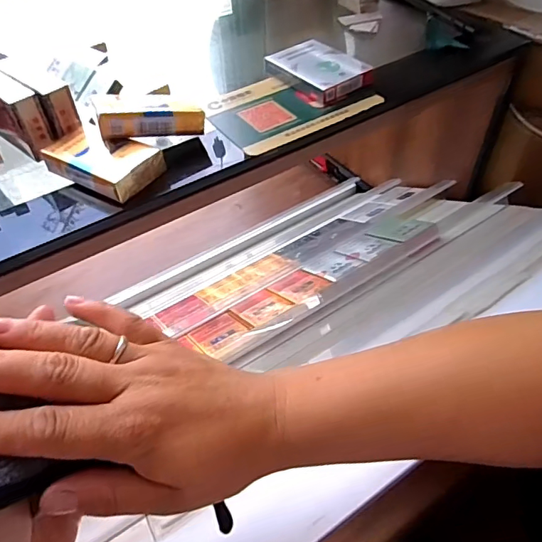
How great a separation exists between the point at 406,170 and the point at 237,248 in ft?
1.045

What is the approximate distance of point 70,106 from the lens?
0.403 metres

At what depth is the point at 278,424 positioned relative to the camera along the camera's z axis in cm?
23.9

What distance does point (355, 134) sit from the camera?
88.5cm

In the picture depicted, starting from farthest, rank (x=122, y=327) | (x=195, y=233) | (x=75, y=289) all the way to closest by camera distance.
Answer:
(x=195, y=233), (x=75, y=289), (x=122, y=327)

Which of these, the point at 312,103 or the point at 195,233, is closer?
the point at 312,103

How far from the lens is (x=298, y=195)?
1.016 m

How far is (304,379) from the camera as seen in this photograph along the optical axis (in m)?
0.255

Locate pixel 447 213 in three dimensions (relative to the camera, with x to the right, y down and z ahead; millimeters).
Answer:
(243, -80, 659)

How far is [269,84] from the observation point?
490mm

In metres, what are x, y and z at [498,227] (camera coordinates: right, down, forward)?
(0.268, -0.051, 0.562)

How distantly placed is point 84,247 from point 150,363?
0.189 meters

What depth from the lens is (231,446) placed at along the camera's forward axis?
0.226 meters

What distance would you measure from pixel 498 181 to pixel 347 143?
319 millimetres

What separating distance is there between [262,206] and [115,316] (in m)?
0.758

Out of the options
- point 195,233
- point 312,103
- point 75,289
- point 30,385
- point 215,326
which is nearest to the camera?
point 30,385

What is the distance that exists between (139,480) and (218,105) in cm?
36.6

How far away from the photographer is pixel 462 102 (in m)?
0.650

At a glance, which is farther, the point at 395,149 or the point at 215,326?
the point at 395,149

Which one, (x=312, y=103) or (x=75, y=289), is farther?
(x=75, y=289)

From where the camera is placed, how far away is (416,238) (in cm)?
59.3

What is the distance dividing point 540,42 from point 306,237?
0.388m

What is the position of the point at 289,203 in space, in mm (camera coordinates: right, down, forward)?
(40, -142, 1008)
